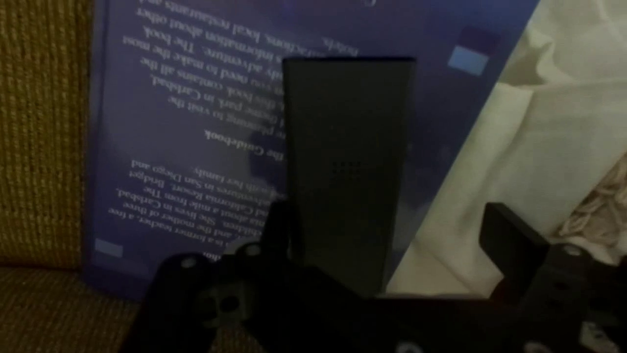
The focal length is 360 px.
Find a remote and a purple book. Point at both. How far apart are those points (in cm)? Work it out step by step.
Remote: at (348, 162), depth ≈ 13.8 cm
Purple book: at (191, 151), depth ≈ 15.1 cm
Difference in the image plane ≈ 6.5 cm
Depth difference = 15.1 − 13.8 = 1.3 cm
Total distance = √(difference in the image plane² + depth difference²) = √(6.5² + 1.3²) = 6.6 cm
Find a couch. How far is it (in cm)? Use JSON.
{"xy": [44, 122], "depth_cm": 16.2}
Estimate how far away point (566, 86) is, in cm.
13.8
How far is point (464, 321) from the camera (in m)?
0.088
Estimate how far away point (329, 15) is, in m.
0.125
